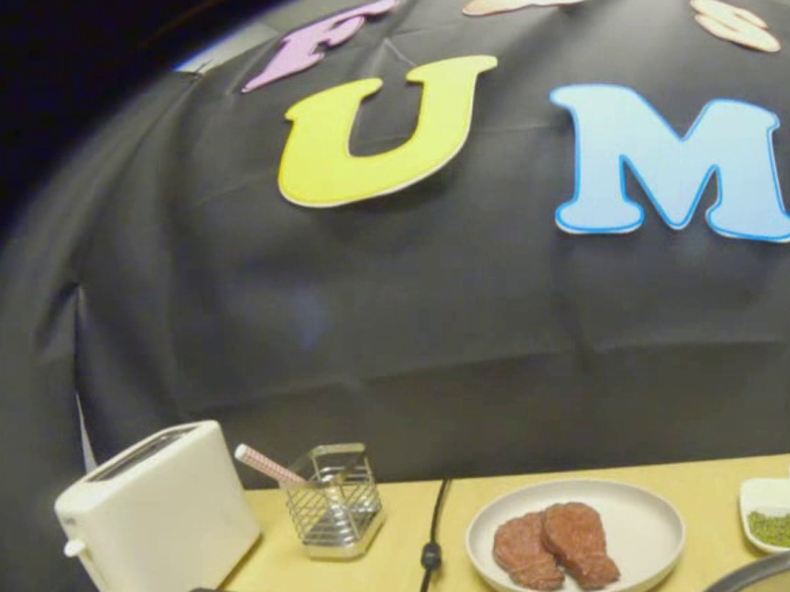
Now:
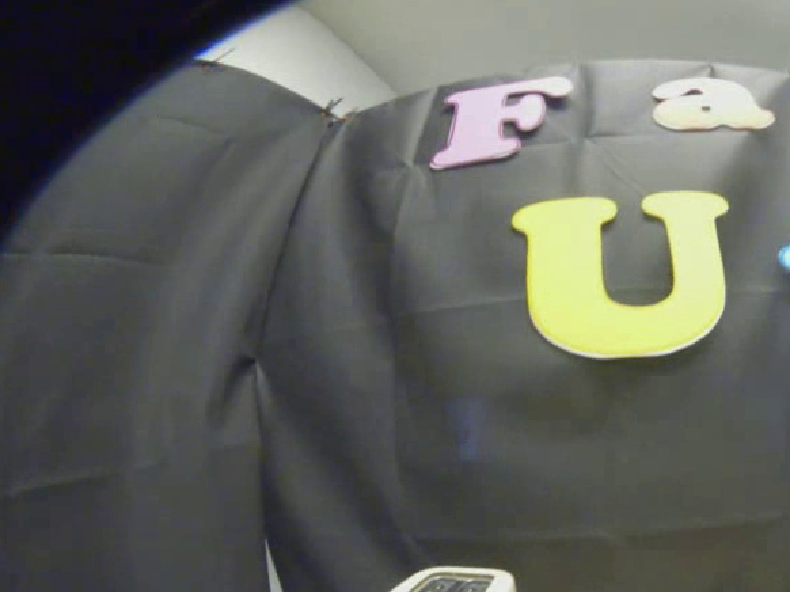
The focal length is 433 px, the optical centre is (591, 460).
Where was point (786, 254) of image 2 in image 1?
[559, 93]
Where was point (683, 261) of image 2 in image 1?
[431, 111]
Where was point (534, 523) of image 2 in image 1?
[278, 383]
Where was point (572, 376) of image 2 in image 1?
[312, 232]
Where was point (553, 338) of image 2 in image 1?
[291, 197]
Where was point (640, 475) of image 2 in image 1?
[370, 319]
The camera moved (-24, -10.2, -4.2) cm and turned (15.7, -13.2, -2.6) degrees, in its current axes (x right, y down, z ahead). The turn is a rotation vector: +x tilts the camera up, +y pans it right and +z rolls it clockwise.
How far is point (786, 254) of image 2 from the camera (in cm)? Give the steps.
Same point in image 1: (559, 93)
Lens distortion: too large to triangulate
Estimated depth ≈ 60.4 cm
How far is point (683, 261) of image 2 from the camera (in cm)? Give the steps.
Same point in image 1: (431, 111)
Lens distortion: too large to triangulate
Estimated depth ≈ 61.8 cm
